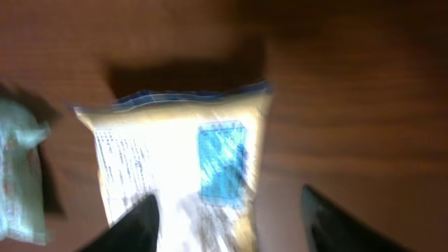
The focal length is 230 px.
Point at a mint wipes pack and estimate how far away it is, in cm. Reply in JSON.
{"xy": [179, 139], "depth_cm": 15.5}
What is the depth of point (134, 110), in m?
0.148
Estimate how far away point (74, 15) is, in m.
0.180
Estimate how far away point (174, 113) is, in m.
0.151
